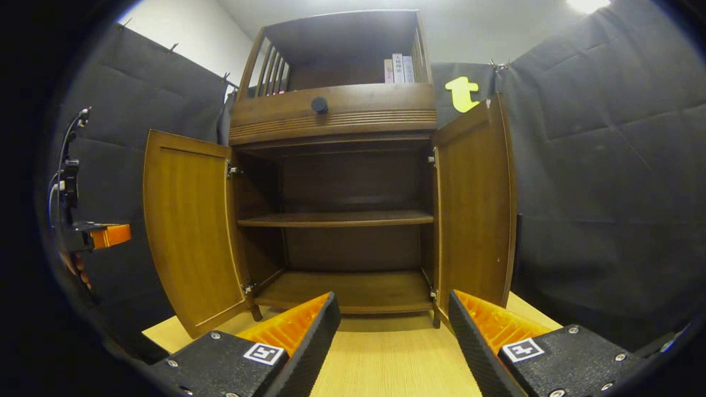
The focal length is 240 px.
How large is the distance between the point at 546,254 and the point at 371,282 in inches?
28.58

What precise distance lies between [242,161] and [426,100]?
0.544 metres

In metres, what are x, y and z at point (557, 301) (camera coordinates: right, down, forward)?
(0.789, 0.494, 0.573)

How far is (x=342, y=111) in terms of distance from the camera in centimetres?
53.5

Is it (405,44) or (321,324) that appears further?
(405,44)

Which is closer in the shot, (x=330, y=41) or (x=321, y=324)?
(x=321, y=324)

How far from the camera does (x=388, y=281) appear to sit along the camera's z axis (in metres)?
0.792

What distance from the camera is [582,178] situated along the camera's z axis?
0.529 m

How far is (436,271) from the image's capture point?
0.550 metres

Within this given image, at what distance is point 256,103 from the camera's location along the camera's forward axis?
562mm

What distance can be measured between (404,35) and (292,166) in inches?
28.81

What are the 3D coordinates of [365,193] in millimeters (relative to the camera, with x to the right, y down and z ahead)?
(46, -20, 878)

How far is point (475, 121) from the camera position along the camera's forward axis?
0.316m

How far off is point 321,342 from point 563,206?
37.89 inches

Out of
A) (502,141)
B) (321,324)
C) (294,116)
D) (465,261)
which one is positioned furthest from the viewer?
(294,116)

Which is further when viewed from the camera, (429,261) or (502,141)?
(429,261)

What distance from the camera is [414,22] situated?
0.594 meters

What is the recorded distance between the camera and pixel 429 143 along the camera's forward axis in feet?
1.865

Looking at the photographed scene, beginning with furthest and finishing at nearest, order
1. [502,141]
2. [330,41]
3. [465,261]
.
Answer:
[330,41] > [465,261] > [502,141]

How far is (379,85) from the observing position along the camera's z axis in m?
0.534

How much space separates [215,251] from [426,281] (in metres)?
0.683

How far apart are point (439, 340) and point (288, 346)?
0.608m

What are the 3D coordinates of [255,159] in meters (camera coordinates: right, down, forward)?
(-0.320, -0.139, 0.701)
